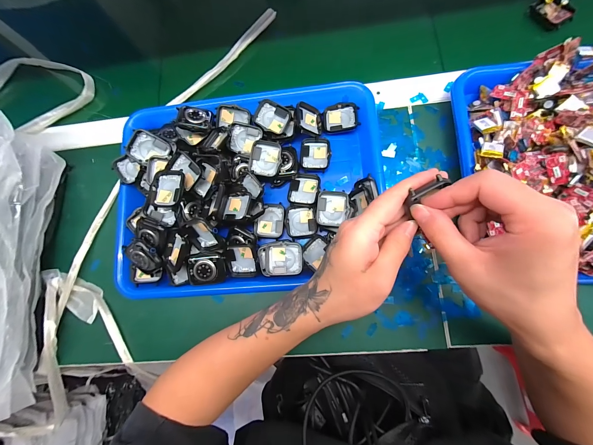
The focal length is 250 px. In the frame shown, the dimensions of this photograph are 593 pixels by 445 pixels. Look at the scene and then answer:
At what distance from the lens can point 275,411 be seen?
40.0 centimetres

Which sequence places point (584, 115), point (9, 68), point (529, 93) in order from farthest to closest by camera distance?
point (9, 68)
point (529, 93)
point (584, 115)

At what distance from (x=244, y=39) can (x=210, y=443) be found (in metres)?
0.53

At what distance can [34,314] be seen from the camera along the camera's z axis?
1.036 ft

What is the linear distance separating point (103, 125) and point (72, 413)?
0.79m

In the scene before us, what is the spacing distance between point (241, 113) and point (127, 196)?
0.603 feet

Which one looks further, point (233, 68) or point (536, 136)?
point (233, 68)

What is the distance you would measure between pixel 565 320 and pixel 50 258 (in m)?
0.55

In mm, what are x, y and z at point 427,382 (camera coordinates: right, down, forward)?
(188, 230, 359)

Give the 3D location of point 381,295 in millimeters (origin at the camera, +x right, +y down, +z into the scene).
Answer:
(65, 56, 191)

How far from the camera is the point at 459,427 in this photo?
0.34 m

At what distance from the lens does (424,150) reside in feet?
1.05

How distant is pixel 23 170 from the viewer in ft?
1.02

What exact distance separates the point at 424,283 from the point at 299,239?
156 mm

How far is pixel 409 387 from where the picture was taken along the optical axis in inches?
13.72

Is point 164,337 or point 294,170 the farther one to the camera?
point 164,337

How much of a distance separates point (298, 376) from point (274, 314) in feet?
0.90

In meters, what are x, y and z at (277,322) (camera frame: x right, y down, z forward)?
(-0.017, 0.089, 0.222)

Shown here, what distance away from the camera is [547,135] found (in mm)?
267

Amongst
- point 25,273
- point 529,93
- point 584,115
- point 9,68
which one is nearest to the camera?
point 584,115

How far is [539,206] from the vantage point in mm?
145

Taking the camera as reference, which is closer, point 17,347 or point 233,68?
point 17,347

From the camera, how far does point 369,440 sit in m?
0.28
